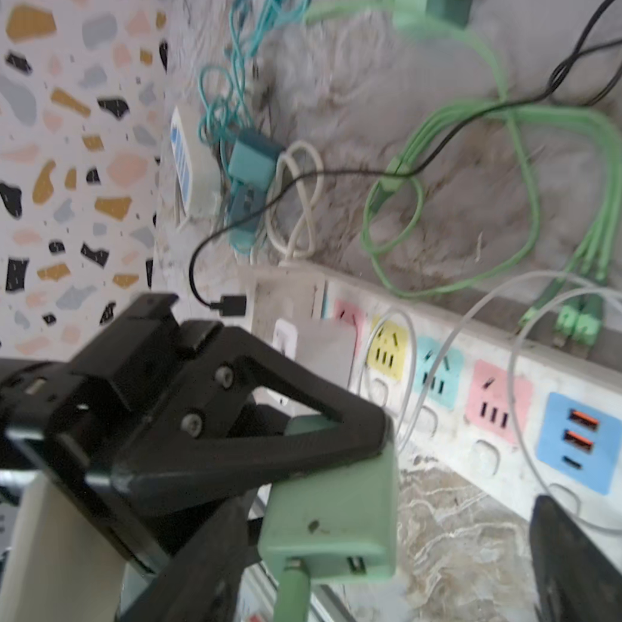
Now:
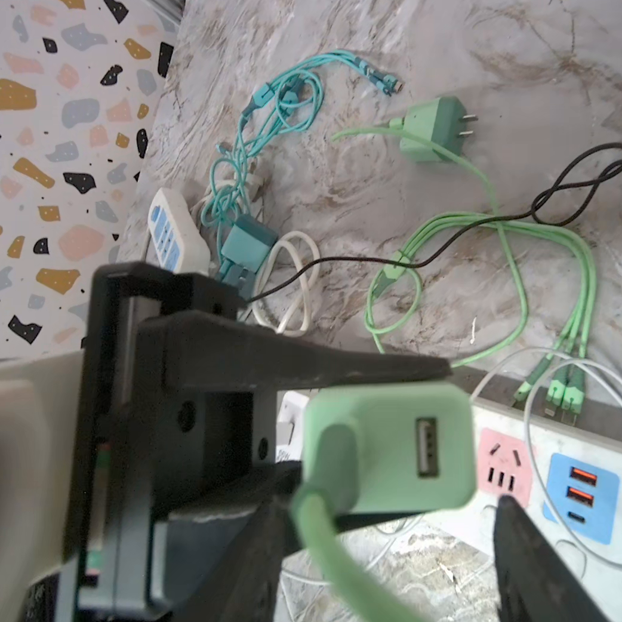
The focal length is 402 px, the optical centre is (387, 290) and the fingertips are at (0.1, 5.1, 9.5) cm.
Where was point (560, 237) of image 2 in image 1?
[584, 124]
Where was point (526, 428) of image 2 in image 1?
[523, 363]
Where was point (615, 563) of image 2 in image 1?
[613, 522]
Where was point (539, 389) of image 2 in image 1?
[545, 316]
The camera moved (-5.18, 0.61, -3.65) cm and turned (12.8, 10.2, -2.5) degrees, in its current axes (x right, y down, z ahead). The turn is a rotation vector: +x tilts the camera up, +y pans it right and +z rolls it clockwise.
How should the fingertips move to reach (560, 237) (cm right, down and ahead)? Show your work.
Match in image 1: (584, 124)
Lens distortion: small
With the camera's turn undone = (584, 124) rotated by (-12.8, -10.2, 2.5) degrees = (497, 235)
Parallax in x = 497 - 560 = -63 px
Pixels from centre = 497 - 387 = 110 px
Depth = (focal length * move right - pixels from centre * move ahead) / parallax = (402 * (-5.18) - 110 * (-3.65)) / (-63) = (-2082.36 - (-401.5)) / (-63) = -1680.86 / (-63) = 26.7 cm
Right of the camera: about 11.5 cm
Down from the camera: about -3.2 cm
From the fingertips = (right, down, depth) - fingertips = (11.5, -3.2, 26.7) - (0.1, 5.1, 9.5) = (11.4, -8.3, 17.2) cm
Would closing now pinch that exact spot? no
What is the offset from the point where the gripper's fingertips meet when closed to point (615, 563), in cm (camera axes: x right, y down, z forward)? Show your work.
Match in image 1: (613, 522)
Lens distortion: small
With the camera's turn undone = (613, 522) rotated by (-12.8, -10.2, 2.5) degrees = (543, 643)
Parallax in y = 643 - 563 = 80 px
Pixels from centre = 643 - 290 = 353 px
Depth = (focal length * move down - pixels from centre * move ahead) / parallax = (402 * 0.61 - 353 * (-3.65)) / 80 = (245.22 - (-1288.45)) / 80 = 1533.67 / 80 = 19.2 cm
Right of the camera: about 10.9 cm
Down from the camera: about 12.2 cm
From the fingertips = (right, down, depth) - fingertips = (10.9, 12.2, 19.2) - (0.1, 5.1, 9.5) = (10.8, 7.1, 9.7) cm
Would closing now pinch that exact spot? no
